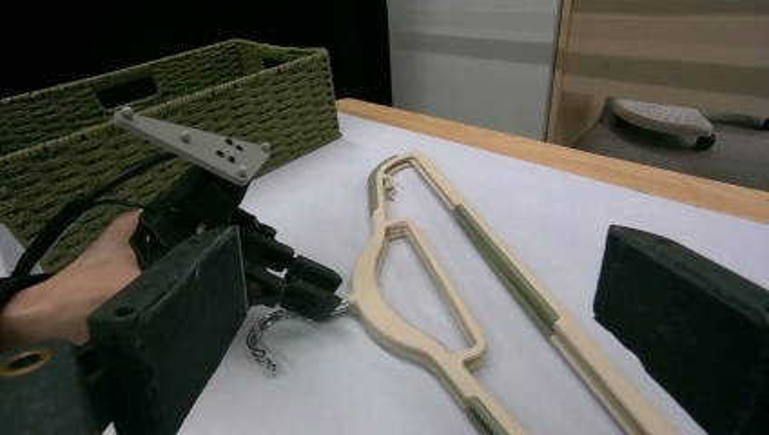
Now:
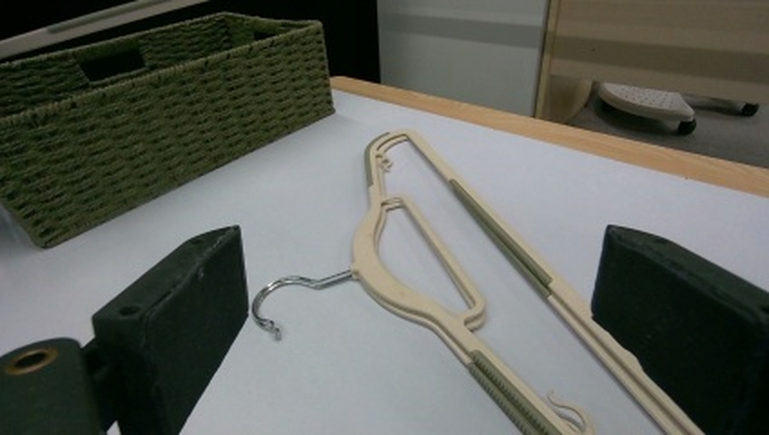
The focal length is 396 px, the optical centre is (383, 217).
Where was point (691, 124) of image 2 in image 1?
[710, 139]
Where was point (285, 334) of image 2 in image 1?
[281, 371]
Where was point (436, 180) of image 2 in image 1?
[440, 208]
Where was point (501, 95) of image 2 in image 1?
[513, 112]
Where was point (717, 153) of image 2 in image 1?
[738, 169]
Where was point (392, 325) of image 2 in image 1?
[389, 364]
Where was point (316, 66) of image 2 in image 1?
[322, 92]
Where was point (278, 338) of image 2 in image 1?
[274, 375]
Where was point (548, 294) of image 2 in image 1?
[551, 334]
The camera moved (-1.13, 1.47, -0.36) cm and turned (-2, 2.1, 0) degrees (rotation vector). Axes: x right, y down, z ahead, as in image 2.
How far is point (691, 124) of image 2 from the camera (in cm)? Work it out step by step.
In image 1: (710, 139)
Lens distortion: small
Without the rotation = (710, 139) rotated by (2, -2.1, 0) degrees = (689, 127)
Parallax in y = 127 - 124 = 3 px, too small to triangulate
Estimated depth ≈ 158.4 cm
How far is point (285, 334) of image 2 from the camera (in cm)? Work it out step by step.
In image 1: (281, 371)
Lens distortion: small
Without the rotation = (281, 371) rotated by (2, -2.1, 0) degrees = (267, 357)
Parallax in y = 357 - 334 = 23 px
Pixels from centre = 357 - 217 = 140 px
Depth = (focal length · move down - pixels from centre · move ahead) / parallax = (396 · 1.47 - 140 · (-0.36)) / 23 = (582.12 - (-50.4)) / 23 = 632.52 / 23 = 27.5 cm
